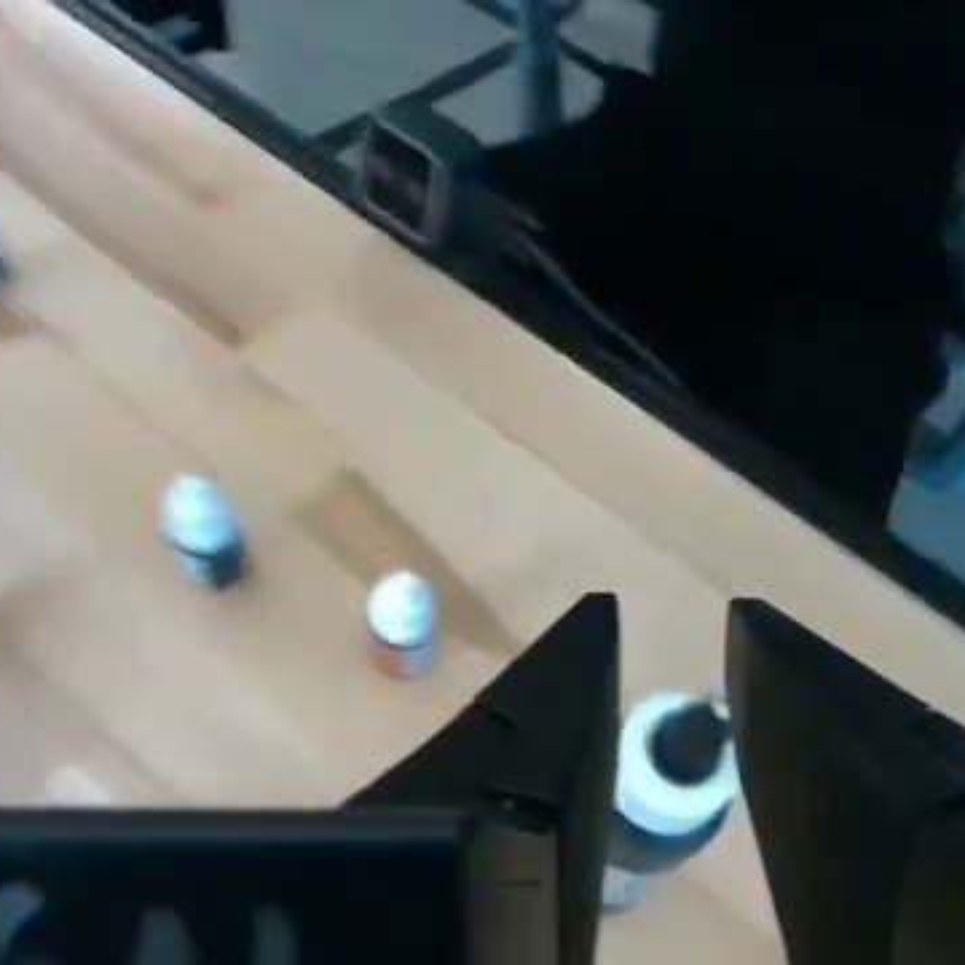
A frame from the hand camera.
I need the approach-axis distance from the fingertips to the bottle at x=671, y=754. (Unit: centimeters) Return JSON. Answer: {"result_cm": 5.1}
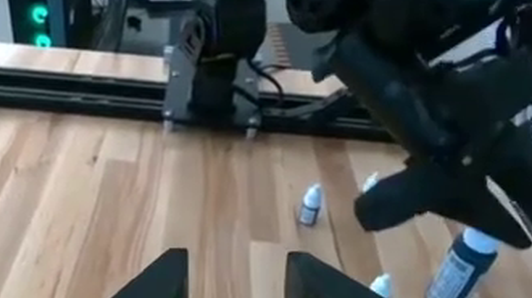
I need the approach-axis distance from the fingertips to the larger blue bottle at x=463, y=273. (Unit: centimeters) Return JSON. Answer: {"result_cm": 30.3}
